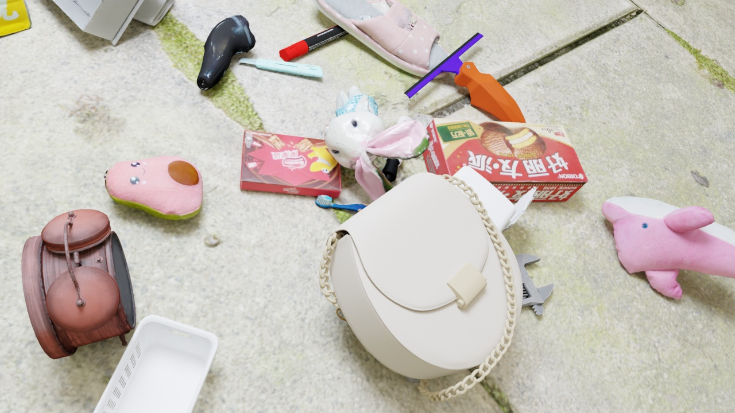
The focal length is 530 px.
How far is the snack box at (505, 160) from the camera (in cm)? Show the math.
Edge pixels: (422, 157), (581, 165)
Physical span parallel to the image plane ≈ 24.2 cm
Apparent span = √((581 − 422)² + (165 − 157)²) = 159 px
Distance from the camera = focal length × physical span / apparent span = 530 × 24.2 / 159 = 80.7 cm
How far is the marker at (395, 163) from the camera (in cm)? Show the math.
Edge pixels: (406, 116), (387, 180)
Physical span parallel to the image plane ≈ 10.0 cm
Apparent span = √((406 − 387)² + (180 − 116)²) = 67 px
Distance from the camera = focal length × physical span / apparent span = 530 × 10.0 / 67 = 79.1 cm
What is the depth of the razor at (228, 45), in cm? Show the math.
Edge pixels: (249, 26), (196, 80)
Physical span parallel to the image plane ≈ 11.1 cm
Apparent span = √((249 − 196)² + (80 − 26)²) = 76 px
Distance from the camera = focal length × physical span / apparent span = 530 × 11.1 / 76 = 77.4 cm
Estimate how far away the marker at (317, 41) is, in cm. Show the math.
Edge pixels: (281, 57), (342, 28)
Physical span parallel to the image plane ≈ 11.1 cm
Apparent span = √((342 − 281)² + (57 − 28)²) = 68 px
Distance from the camera = focal length × physical span / apparent span = 530 × 11.1 / 68 = 86.5 cm
